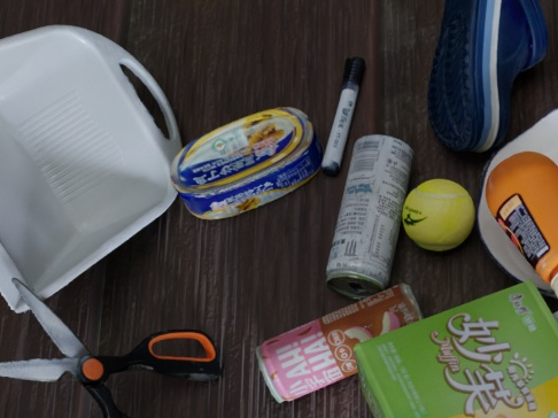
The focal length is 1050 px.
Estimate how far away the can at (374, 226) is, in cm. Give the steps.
Edges: (387, 135), (353, 299)
Actual size ≈ 15.4 cm
Size in pixels = √((387 - 353)² + (299 - 135)²) = 167 px
Depth = focal length × actual size / size in pixels = 1050 × 15.4 / 167 = 96.8 cm
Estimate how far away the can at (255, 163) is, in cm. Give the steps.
Edges: (177, 192), (315, 135)
Actual size ≈ 14.5 cm
Size in pixels = √((315 - 177)² + (192 - 135)²) = 149 px
Depth = focal length × actual size / size in pixels = 1050 × 14.5 / 149 = 102.2 cm
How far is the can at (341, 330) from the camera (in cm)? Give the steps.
Edges: (263, 379), (421, 311)
Actual size ≈ 15.2 cm
Size in pixels = √((421 - 263)² + (379 - 311)²) = 172 px
Depth = focal length × actual size / size in pixels = 1050 × 15.2 / 172 = 92.8 cm
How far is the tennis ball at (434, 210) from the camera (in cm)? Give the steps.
Edges: (401, 215), (475, 215)
Actual size ≈ 6.7 cm
Size in pixels = 475 - 401 = 74 px
Depth = focal length × actual size / size in pixels = 1050 × 6.7 / 74 = 95.1 cm
